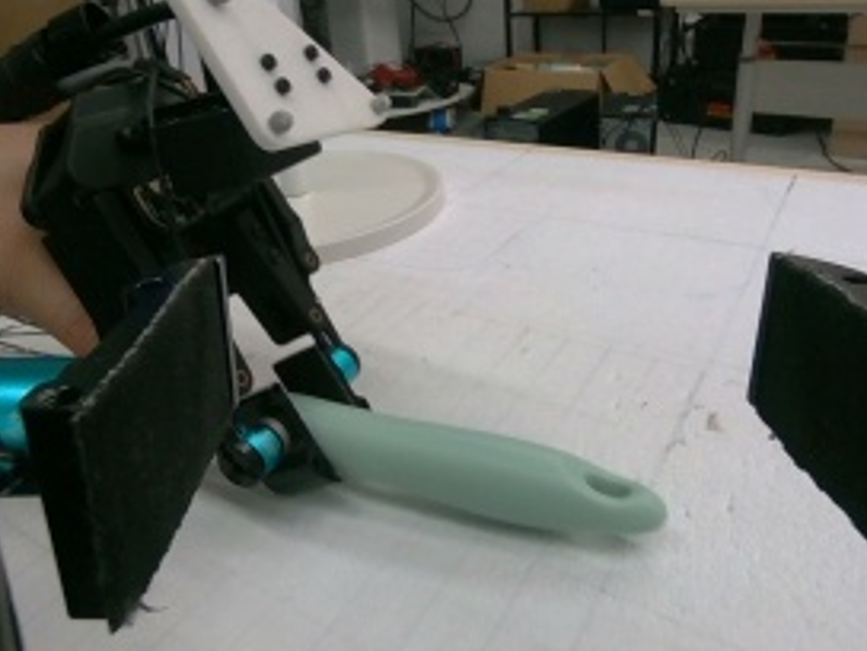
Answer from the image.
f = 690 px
(1) Along whichever side is longest, how long is the handle at (498,477)?
Solution: 11.0 centimeters
(2) To pick up the handle at (498,477), how wide is it across?
Solution: 2.3 centimeters
(3) depth of the handle at (498,477)
Solution: 20.5 centimeters
